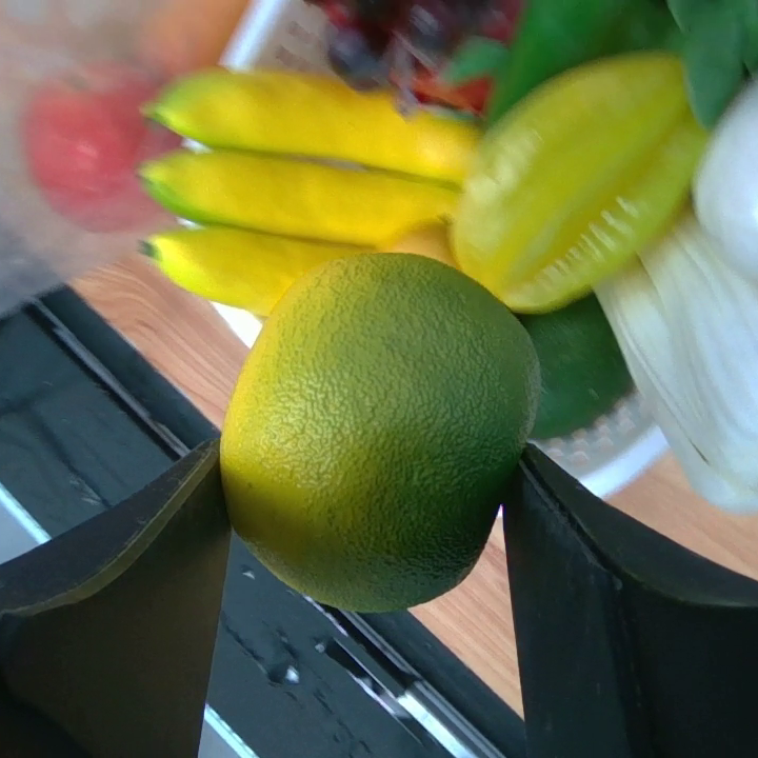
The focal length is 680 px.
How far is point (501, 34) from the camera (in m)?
0.229
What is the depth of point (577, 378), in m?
0.287
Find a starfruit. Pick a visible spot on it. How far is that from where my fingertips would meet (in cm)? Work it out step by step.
Where the fingertips would meet: pixel (360, 455), depth ≈ 14.9 cm
Starfruit: pixel (579, 177), depth ≈ 21.5 cm
Forward = object depth - fingertip depth = 21.5 - 14.9 = 6.6 cm
Right of the fingertips ≈ 6.9 cm
Down from the fingertips ≈ -8.0 cm
Distance = sqrt(forward^2 + right^2 + down^2) = sqrt(6.6^2 + 6.9^2 + (-8.0)^2) = 12.5 cm
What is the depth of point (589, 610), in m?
0.079
